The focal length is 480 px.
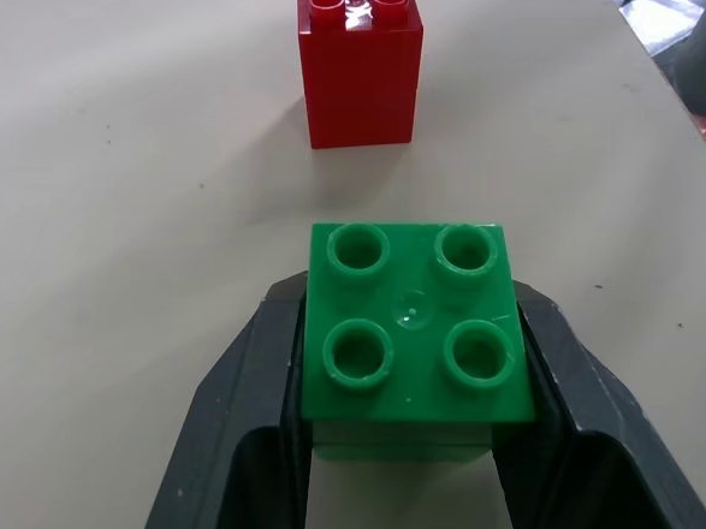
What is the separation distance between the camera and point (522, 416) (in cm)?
6.4

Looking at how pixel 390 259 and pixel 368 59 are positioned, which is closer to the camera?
pixel 390 259

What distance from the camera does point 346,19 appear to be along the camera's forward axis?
0.419 ft

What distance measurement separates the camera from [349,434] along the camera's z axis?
0.233ft

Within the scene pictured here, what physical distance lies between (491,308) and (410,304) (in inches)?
0.48

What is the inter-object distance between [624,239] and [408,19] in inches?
3.31

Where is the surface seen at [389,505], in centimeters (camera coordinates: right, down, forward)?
(0.7, 4.4, 8.7)

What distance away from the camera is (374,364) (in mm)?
69

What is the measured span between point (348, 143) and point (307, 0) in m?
0.043

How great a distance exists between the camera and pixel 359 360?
0.070 meters

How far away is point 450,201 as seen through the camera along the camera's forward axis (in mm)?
138

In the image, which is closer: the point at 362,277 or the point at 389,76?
the point at 362,277

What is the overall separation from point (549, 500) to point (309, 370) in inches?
1.45

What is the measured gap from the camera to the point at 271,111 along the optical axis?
170 millimetres

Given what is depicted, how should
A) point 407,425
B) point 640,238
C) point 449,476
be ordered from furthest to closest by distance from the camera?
point 640,238 > point 449,476 > point 407,425

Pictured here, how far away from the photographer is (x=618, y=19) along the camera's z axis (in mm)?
195

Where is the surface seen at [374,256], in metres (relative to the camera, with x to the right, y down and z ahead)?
(0.003, -0.001, 0.076)

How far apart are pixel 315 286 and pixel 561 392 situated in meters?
0.037

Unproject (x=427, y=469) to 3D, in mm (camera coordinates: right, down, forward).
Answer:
(14, 39, 90)

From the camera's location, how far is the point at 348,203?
14.1 centimetres

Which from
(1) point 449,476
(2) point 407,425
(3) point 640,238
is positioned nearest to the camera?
(2) point 407,425

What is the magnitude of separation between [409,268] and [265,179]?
8.9cm

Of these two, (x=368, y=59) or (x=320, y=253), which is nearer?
(x=320, y=253)
